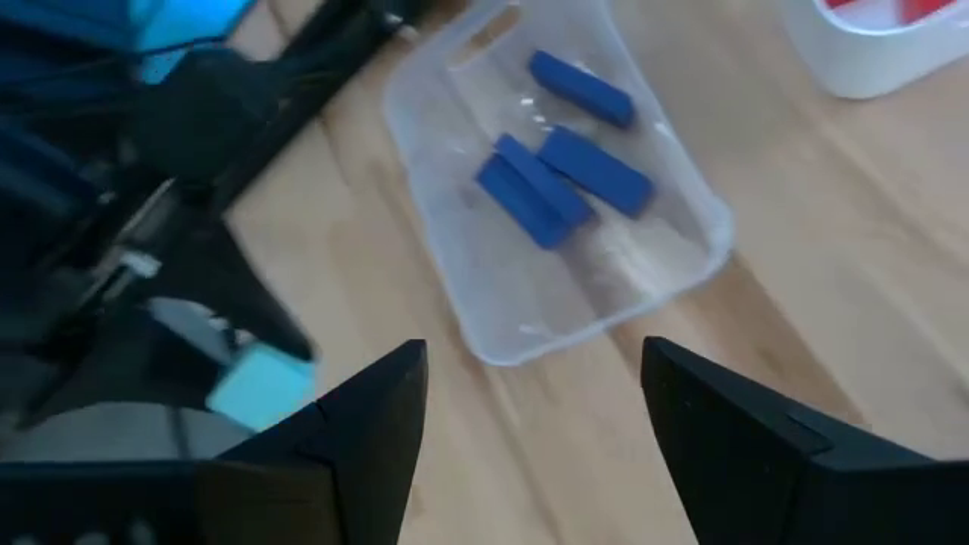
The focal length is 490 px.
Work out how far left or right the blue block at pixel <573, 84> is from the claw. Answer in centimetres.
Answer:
3.8 centimetres to the right
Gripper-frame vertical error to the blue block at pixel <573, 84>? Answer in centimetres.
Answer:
5.9 centimetres up
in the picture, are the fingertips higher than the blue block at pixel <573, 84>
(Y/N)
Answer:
N
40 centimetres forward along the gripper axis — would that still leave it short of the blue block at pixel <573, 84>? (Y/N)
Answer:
N
